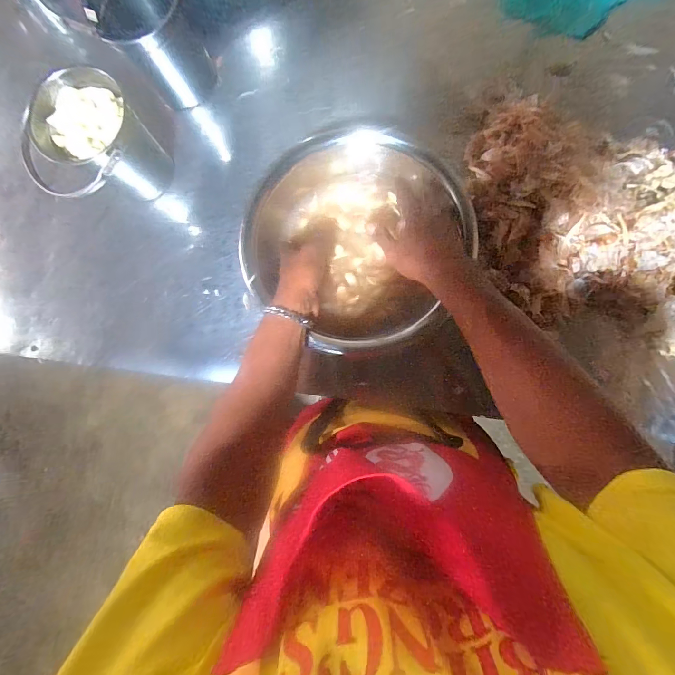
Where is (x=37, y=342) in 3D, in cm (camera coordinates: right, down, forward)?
(-50.7, 0.8, 56.9)

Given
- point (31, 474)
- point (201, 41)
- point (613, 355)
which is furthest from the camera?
point (31, 474)

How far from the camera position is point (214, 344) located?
1.813 feet

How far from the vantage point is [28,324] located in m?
0.579

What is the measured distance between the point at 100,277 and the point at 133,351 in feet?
0.454

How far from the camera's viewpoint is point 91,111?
1.515 ft

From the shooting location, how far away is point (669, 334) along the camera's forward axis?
0.465 m

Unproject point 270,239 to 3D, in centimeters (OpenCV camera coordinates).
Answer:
(-9.7, -14.2, 48.8)

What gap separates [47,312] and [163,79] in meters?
0.426

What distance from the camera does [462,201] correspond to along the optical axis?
41.7 cm

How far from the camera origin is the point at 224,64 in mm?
559

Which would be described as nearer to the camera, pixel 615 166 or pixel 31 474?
pixel 615 166

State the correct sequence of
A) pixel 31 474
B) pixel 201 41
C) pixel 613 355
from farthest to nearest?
pixel 31 474, pixel 201 41, pixel 613 355

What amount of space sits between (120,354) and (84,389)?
106.8 cm

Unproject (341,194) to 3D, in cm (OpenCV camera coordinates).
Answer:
(0.5, -21.3, 50.2)

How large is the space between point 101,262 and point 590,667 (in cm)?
70.5

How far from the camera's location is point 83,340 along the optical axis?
1.827 feet

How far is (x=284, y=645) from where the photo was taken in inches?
6.53

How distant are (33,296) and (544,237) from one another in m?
0.821

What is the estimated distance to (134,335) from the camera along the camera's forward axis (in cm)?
54.4

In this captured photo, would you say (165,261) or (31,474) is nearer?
(165,261)

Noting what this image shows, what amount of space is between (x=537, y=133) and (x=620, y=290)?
0.249 metres

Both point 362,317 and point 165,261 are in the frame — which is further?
point 165,261
